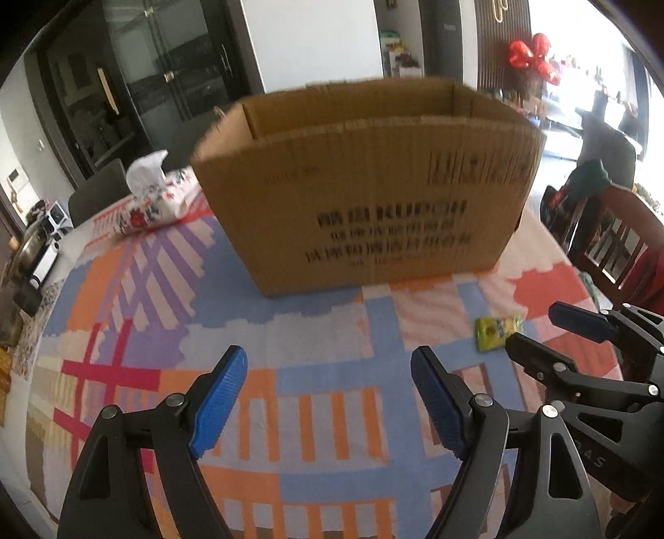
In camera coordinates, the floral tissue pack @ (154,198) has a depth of 32.7 centimeters.
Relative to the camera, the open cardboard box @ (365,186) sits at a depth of 13.9 centimeters.
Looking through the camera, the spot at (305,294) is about 23.4 centimeters away.
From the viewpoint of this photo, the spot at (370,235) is 17.4 centimeters away.
